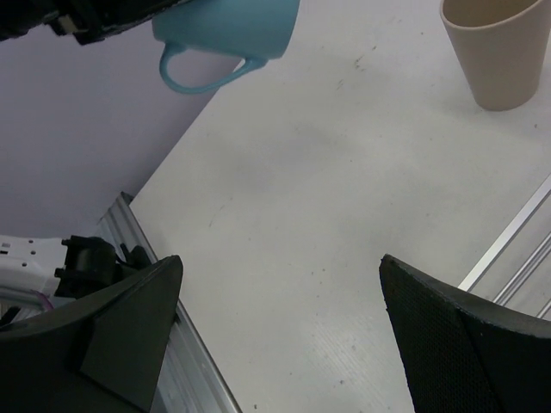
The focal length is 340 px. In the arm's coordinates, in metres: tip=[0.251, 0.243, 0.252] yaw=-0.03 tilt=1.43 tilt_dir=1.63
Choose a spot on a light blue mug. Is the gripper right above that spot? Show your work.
Light blue mug: at (251, 30)
Where the gripper would land: (420, 336)
Error right in the picture ≈ -0.023 m
Error up in the picture ≈ 0.181 m
Picture right, in the arm's axes = (cos(yaw), sin(yaw)) = (cos(-0.03), sin(-0.03)) = (1.000, -0.030)
Picture up, in the arm's axes = (-sin(yaw), cos(yaw)) = (0.030, 1.000)
Move = error right * picture right + error up * picture up = -0.023 * (1.000, -0.030) + 0.181 * (0.030, 1.000) = (-0.018, 0.182) m
New position = tip + move = (0.251, 0.243) + (-0.018, 0.182) = (0.233, 0.425) m
Length of the move = sqrt((-0.018)^2 + 0.182^2) = 0.183 m
Lined up (within 0.02 m)? 0.183 >= 0.02, so no
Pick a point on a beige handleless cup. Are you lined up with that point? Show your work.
Beige handleless cup: at (498, 36)
Where the gripper would land: (420, 336)
Error right in the picture ≈ 0.134 m
Error up in the picture ≈ 0.204 m
Picture right, in the arm's axes = (cos(yaw), sin(yaw)) = (cos(-0.03), sin(-0.03)) = (1.000, -0.030)
Picture up, in the arm's axes = (-sin(yaw), cos(yaw)) = (0.030, 1.000)
Move = error right * picture right + error up * picture up = 0.134 * (1.000, -0.030) + 0.204 * (0.030, 1.000) = (0.140, 0.200) m
New position = tip + move = (0.251, 0.243) + (0.140, 0.200) = (0.391, 0.443) m
Length of the move = sqrt(0.140^2 + 0.200^2) = 0.244 m
Lined up (within 0.02 m)? 0.244 >= 0.02, so no
